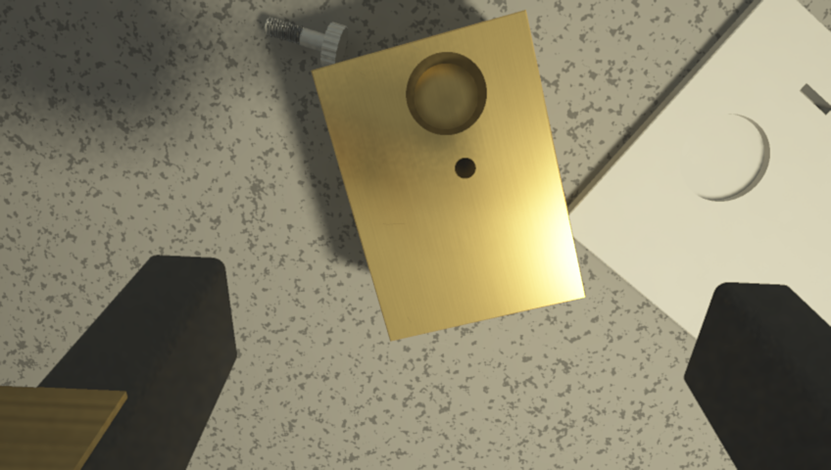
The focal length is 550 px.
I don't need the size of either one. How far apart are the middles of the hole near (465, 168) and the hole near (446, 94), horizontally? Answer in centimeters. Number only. 2.6
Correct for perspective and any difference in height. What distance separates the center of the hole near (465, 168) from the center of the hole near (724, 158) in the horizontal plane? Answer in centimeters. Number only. 11.8
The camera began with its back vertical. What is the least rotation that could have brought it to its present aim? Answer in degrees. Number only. 77
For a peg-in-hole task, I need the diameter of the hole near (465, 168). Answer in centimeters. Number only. 0.8
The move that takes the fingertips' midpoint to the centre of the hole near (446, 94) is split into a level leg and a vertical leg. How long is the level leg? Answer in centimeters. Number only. 4.0
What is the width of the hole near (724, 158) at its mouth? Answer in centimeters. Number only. 3.9
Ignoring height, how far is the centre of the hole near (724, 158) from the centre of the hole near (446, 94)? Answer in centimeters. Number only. 12.8
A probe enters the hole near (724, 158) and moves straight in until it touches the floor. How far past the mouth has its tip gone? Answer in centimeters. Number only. 0.5
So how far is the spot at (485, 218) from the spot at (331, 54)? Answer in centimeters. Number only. 10.3
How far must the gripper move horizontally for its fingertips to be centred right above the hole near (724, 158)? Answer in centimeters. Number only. 12.2
